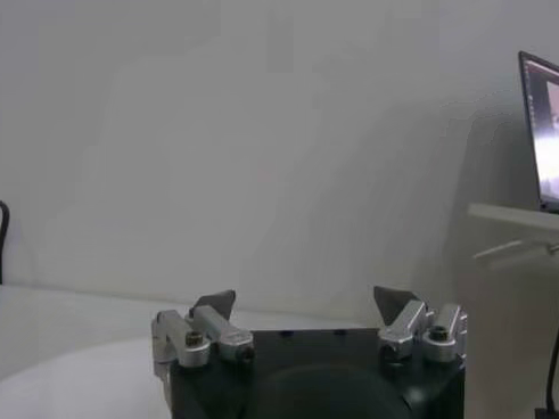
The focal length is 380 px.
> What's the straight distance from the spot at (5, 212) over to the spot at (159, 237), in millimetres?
183 millimetres or so.
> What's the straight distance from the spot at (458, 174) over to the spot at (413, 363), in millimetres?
550 millimetres or so.
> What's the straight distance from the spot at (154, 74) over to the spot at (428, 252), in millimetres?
496 millimetres or so.
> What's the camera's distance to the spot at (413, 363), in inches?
About 6 inches from the camera.
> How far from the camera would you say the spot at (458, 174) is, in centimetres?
62 centimetres, roughly.
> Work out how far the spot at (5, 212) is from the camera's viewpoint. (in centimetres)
Maybe 47 centimetres.
